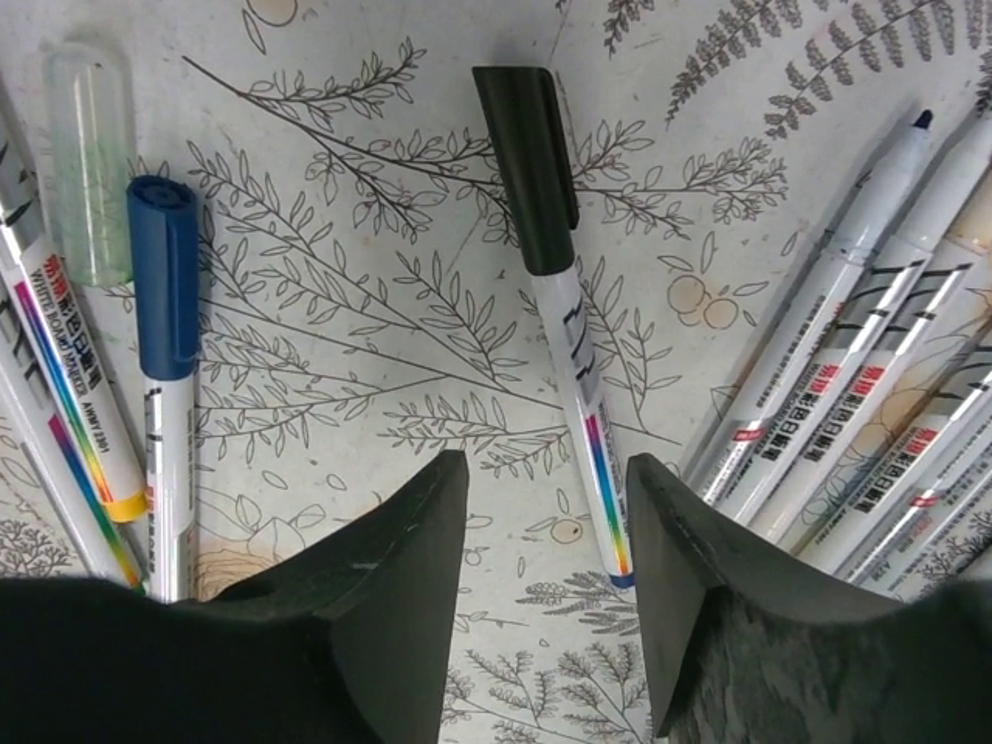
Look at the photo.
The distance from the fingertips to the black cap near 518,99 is 3 inches.
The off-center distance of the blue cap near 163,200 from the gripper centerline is 3 inches to the left.
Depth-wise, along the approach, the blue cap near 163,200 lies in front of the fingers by 1 inch.
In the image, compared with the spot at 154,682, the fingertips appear higher.
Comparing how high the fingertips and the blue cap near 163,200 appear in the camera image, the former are lower.
